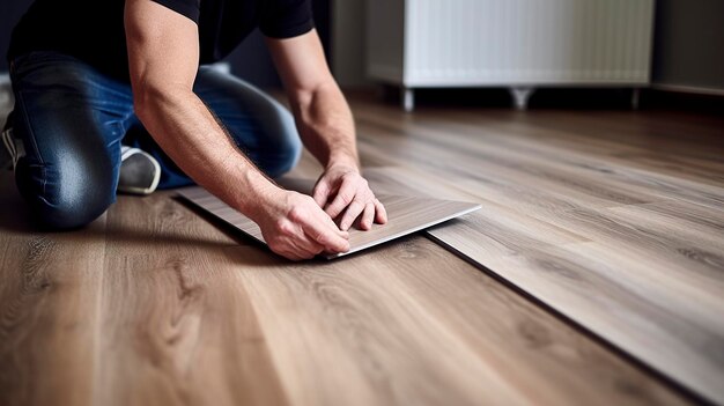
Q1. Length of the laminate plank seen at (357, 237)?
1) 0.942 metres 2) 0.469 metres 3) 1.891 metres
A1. 2

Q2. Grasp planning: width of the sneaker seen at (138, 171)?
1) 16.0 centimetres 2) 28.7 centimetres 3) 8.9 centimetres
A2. 3

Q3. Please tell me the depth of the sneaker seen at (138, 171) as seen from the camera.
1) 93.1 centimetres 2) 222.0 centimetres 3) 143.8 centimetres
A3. 2

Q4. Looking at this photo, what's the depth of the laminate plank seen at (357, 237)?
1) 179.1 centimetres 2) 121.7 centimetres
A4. 1

